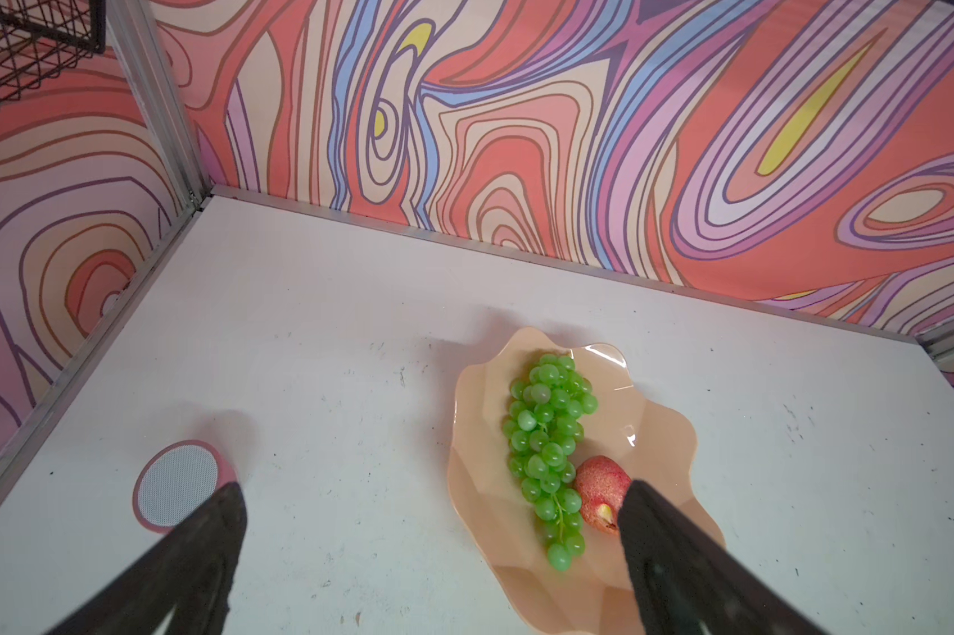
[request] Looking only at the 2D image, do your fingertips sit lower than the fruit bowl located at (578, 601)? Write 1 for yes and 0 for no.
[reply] 0
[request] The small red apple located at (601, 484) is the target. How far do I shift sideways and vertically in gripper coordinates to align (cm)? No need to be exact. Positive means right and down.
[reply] [16, 20]
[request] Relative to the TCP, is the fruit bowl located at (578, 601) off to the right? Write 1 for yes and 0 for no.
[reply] 1
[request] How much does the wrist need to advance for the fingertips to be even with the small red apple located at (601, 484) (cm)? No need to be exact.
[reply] 17
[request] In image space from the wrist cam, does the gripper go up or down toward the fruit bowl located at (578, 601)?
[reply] down
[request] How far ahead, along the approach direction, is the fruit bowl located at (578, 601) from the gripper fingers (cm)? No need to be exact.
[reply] 10
